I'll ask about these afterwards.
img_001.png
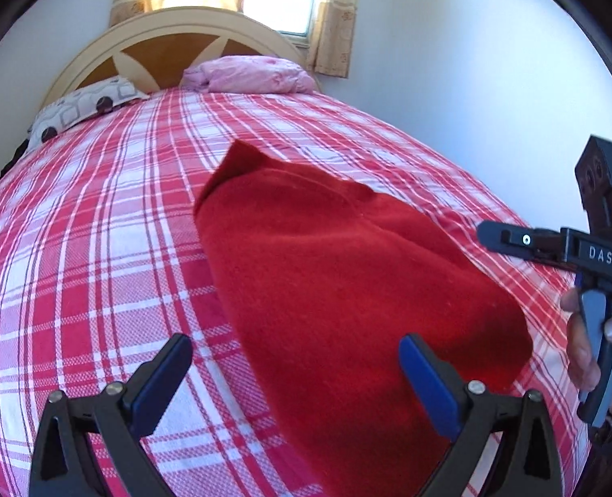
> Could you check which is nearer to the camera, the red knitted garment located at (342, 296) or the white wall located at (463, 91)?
The red knitted garment
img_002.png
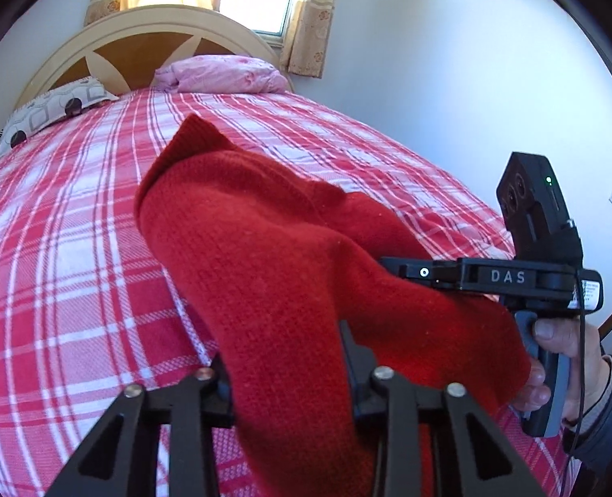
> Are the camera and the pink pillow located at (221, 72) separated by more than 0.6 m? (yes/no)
Yes
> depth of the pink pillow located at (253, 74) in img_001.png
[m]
Approx. 0.857 m
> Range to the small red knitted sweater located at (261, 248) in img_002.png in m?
Approx. 0.092 m
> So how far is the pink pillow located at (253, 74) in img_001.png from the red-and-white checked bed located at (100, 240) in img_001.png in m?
Approx. 0.997 m
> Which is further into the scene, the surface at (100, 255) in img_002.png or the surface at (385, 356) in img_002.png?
The surface at (100, 255) in img_002.png
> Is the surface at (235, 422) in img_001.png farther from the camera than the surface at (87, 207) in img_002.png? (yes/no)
No
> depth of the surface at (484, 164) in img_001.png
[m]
Approx. 1.108 m
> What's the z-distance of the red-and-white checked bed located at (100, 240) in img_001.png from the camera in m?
Approx. 0.190 m
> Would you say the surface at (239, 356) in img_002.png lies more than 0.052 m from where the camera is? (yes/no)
Yes
